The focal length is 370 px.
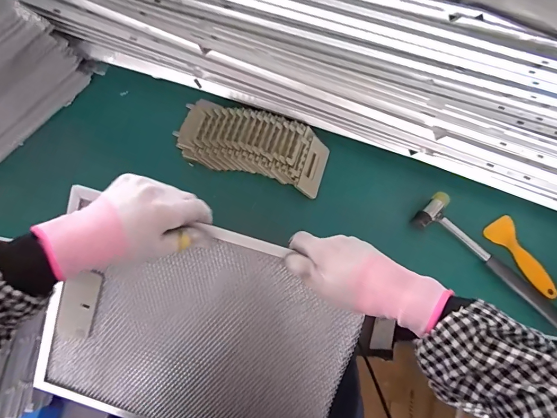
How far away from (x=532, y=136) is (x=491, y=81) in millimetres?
93

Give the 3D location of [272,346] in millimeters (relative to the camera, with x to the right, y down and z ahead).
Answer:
(-7, 160, 418)

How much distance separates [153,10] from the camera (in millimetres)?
572

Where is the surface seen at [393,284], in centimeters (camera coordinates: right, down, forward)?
(10.4, 6.9, 33.5)

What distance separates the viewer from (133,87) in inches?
24.92

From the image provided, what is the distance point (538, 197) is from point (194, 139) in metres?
0.490

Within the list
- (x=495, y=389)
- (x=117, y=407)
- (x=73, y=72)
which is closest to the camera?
(x=495, y=389)

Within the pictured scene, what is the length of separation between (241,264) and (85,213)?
0.163 meters

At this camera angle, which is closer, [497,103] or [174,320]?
[174,320]

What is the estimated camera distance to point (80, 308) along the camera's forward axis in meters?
0.421

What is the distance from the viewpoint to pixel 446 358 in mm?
298

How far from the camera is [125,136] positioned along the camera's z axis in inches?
24.56

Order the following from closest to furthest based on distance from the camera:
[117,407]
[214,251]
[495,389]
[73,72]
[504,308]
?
[495,389]
[214,251]
[117,407]
[504,308]
[73,72]

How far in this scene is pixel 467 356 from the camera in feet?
0.941

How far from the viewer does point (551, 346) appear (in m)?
0.317

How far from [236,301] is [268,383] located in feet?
0.355

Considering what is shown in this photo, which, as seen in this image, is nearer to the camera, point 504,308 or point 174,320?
point 174,320

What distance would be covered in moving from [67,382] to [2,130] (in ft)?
1.218

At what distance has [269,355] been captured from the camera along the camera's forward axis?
421 mm

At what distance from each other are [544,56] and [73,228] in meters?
0.614

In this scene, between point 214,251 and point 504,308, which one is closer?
point 214,251

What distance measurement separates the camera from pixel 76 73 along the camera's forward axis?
0.595 meters

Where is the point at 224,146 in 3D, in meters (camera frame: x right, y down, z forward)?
(-0.078, -0.089, 0.546)
